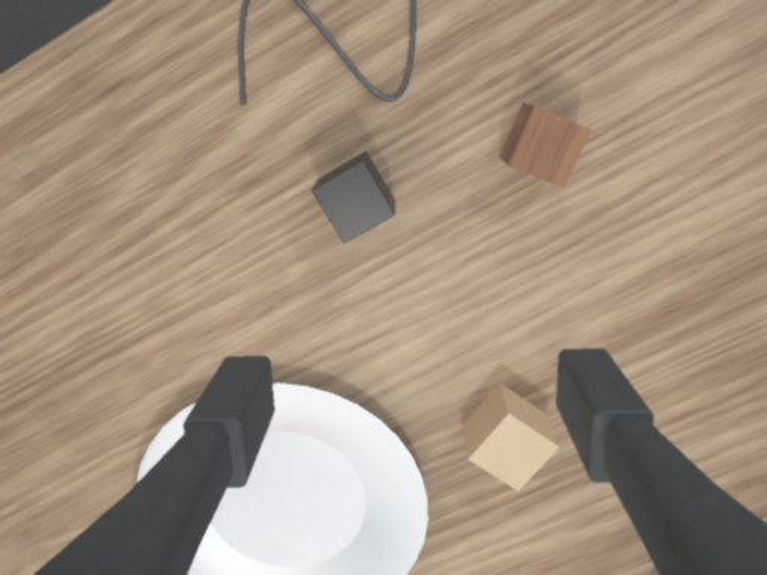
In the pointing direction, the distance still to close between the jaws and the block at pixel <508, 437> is 261 millimeters.
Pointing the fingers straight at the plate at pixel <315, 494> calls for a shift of 70 millimeters to the left and 243 millimeters down.
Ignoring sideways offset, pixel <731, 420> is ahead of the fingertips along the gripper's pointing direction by 308 millimeters.
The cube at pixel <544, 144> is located 275 millimeters from the end effector's fingertips.
